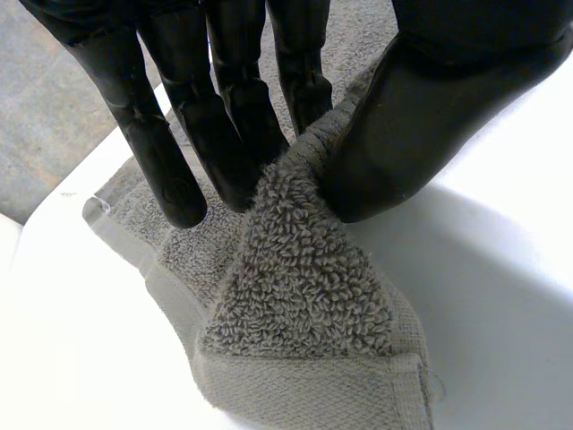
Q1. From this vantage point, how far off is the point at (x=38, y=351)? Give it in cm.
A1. 28.9cm, roughly.

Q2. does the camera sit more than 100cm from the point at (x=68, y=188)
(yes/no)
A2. no

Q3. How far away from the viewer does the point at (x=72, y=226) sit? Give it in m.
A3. Around 0.416m.

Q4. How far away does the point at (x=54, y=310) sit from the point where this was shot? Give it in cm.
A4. The point at (x=54, y=310) sits about 31.3cm away.

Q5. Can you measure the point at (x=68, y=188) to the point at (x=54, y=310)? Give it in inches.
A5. About 11.3in.

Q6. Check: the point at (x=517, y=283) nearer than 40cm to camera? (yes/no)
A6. yes

